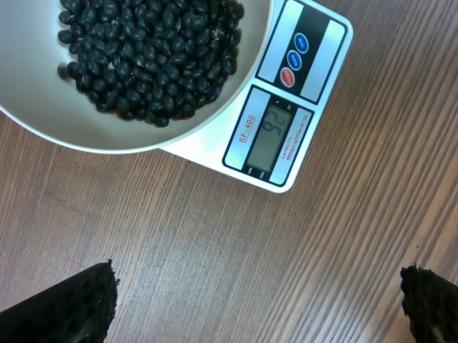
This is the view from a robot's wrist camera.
wrist-cam TCP alignment to the bowl at pixel (x=14, y=52) (inches; use signs: + is right and up)	(-5.9, 2.2)
the scale at pixel (x=252, y=144) L/R of the fingertips	left
fingertip advance needed to reach the bowl at pixel (x=14, y=52) (inches)	4.9
